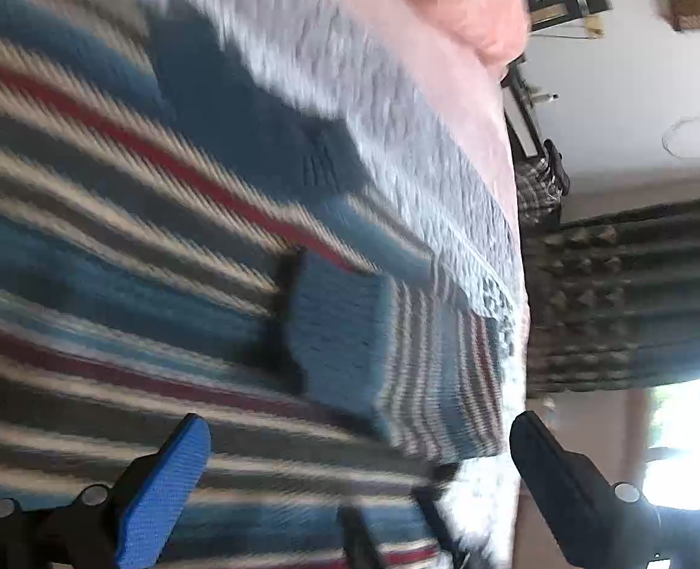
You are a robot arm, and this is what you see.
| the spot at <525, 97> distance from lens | 138 centimeters |
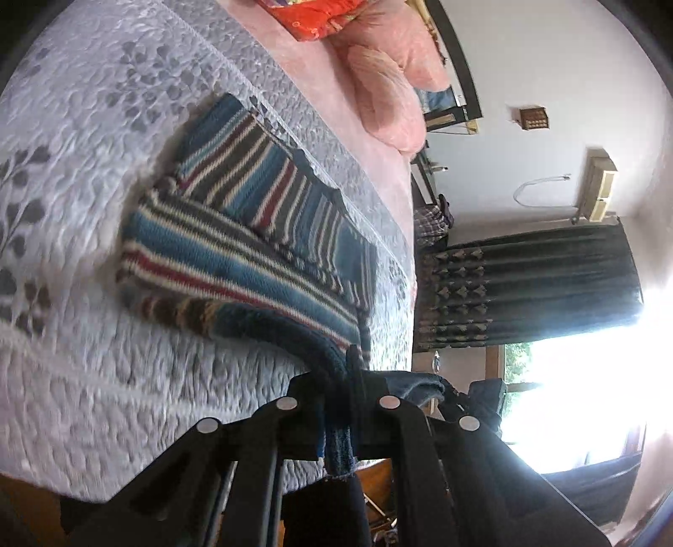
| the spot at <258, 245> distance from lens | 35 centimeters |
